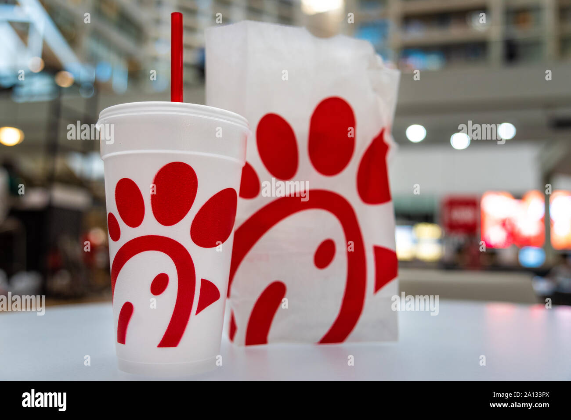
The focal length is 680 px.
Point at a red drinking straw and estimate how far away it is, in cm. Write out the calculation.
Pixel: (176, 57)
Opposite edges: (175, 11), (176, 102)
Span in pixels = sqrt((176 - 175)^2 + (102 - 11)^2) = 91 px
Actual span: about 6.0 cm
Depth = focal length * actual span / span in pixels = 680 * 6.0 / 91 = 44.8 cm
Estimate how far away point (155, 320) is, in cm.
42.7
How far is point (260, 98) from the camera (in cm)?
53.6
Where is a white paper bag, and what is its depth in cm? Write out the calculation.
Pixel: (318, 181)
Opposite edges: (293, 28), (325, 340)
Span in pixels = sqrt((325 - 293)^2 + (340 - 28)^2) = 314 px
Actual span: about 25.1 cm
Depth = focal length * actual span / span in pixels = 680 * 25.1 / 314 = 54.4 cm
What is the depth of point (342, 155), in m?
0.553
